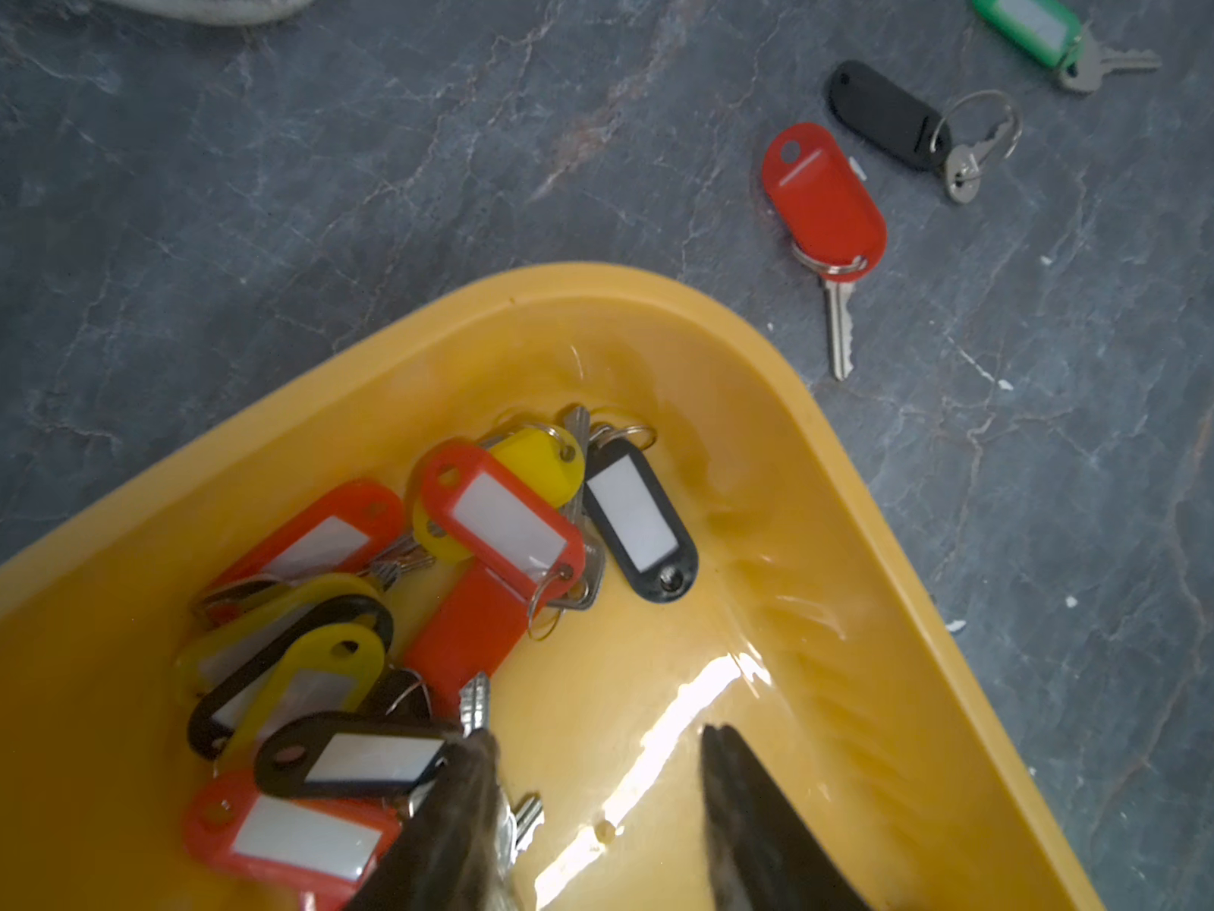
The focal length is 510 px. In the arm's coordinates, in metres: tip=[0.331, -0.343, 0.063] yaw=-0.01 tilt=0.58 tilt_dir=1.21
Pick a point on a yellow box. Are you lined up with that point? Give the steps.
Yellow box: pixel (40, 770)
Going straight down, the gripper lands at: (561, 662)
Gap right in the image: about -0.097 m
Gap up in the image: about 0.000 m
Image right, in the arm's axes = (cos(yaw), sin(yaw)) = (cos(-0.01), sin(-0.01)) = (1.000, -0.010)
Image up, in the arm's axes = (-sin(yaw), cos(yaw)) = (0.010, 1.000)
Move = gap right * image right + gap up * image up = -0.097 * (1.000, -0.010) + 0.000 * (0.010, 1.000) = (-0.097, 0.001) m
Target = tip + move = (0.331, -0.343) + (-0.097, 0.001) = (0.234, -0.342) m
Distance to move = sqrt((-0.097)^2 + 0.001^2) = 0.097 m
Lined up (within 0.02 m)? 0.097 >= 0.02, so no
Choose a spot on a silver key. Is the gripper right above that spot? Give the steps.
Silver key: pixel (1098, 61)
Going straight down, the gripper lands at: (561, 662)
Gap right in the image: about 0.209 m
Gap up in the image: about 0.199 m
Image right, in the arm's axes = (cos(yaw), sin(yaw)) = (cos(-0.01), sin(-0.01)) = (1.000, -0.010)
Image up, in the arm's axes = (-sin(yaw), cos(yaw)) = (0.010, 1.000)
Move = gap right * image right + gap up * image up = 0.209 * (1.000, -0.010) + 0.199 * (0.010, 1.000) = (0.211, 0.197) m
Target = tip + move = (0.331, -0.343) + (0.211, 0.197) = (0.542, -0.146) m
Distance to move = sqrt(0.211^2 + 0.197^2) = 0.289 m
Lined up (within 0.02 m)? 0.289 >= 0.02, so no
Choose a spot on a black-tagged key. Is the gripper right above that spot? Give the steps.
Black-tagged key: pixel (875, 108)
Going straight down, the gripper lands at: (561, 662)
Gap right in the image: about 0.108 m
Gap up in the image: about 0.167 m
Image right, in the arm's axes = (cos(yaw), sin(yaw)) = (cos(-0.01), sin(-0.01)) = (1.000, -0.010)
Image up, in the arm's axes = (-sin(yaw), cos(yaw)) = (0.010, 1.000)
Move = gap right * image right + gap up * image up = 0.108 * (1.000, -0.010) + 0.167 * (0.010, 1.000) = (0.110, 0.166) m
Target = tip + move = (0.331, -0.343) + (0.110, 0.166) = (0.441, -0.177) m
Distance to move = sqrt(0.110^2 + 0.166^2) = 0.199 m
Lined up (within 0.02 m)? 0.199 >= 0.02, so no
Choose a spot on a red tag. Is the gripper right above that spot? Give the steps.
Red tag: pixel (829, 213)
Going straight down, the gripper lands at: (561, 662)
Gap right in the image: about 0.083 m
Gap up in the image: about 0.126 m
Image right, in the arm's axes = (cos(yaw), sin(yaw)) = (cos(-0.01), sin(-0.01)) = (1.000, -0.010)
Image up, in the arm's axes = (-sin(yaw), cos(yaw)) = (0.010, 1.000)
Move = gap right * image right + gap up * image up = 0.083 * (1.000, -0.010) + 0.126 * (0.010, 1.000) = (0.084, 0.125) m
Target = tip + move = (0.331, -0.343) + (0.084, 0.125) = (0.415, -0.218) m
Distance to move = sqrt(0.084^2 + 0.125^2) = 0.151 m
Lined up (within 0.02 m)? 0.151 >= 0.02, so no
